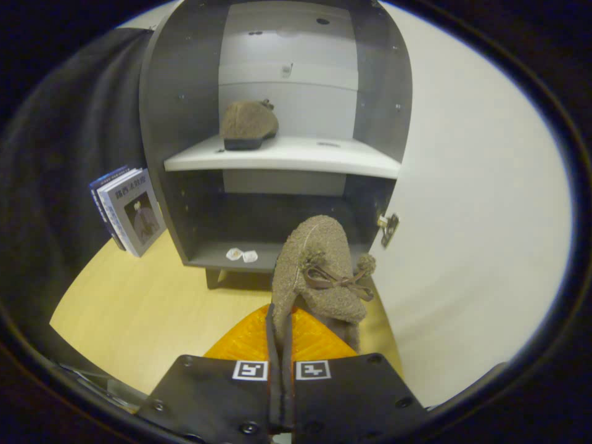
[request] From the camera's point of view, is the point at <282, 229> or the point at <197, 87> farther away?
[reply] The point at <282, 229>
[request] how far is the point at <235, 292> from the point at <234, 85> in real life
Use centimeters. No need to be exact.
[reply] 56 cm
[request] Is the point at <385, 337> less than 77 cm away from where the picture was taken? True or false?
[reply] True
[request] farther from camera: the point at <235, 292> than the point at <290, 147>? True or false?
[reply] True
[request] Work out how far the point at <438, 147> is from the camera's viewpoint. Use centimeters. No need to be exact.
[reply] 17 cm
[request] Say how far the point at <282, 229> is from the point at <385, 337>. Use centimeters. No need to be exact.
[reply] 35 cm
